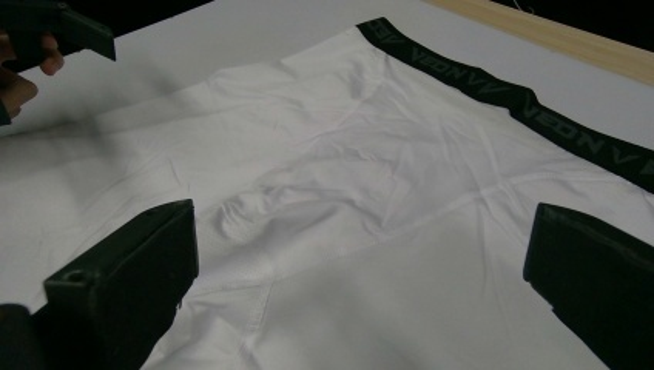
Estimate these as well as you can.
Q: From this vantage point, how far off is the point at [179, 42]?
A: The camera is 42 centimeters from the point at [179, 42].
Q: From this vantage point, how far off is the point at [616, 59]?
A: The camera is 35 centimeters from the point at [616, 59].
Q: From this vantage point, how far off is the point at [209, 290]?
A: The camera is 20 centimeters from the point at [209, 290].
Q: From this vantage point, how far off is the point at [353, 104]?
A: The camera is 30 centimeters from the point at [353, 104].
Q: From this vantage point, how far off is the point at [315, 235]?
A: The camera is 22 centimeters from the point at [315, 235].
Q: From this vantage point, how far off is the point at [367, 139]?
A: The camera is 27 centimeters from the point at [367, 139].
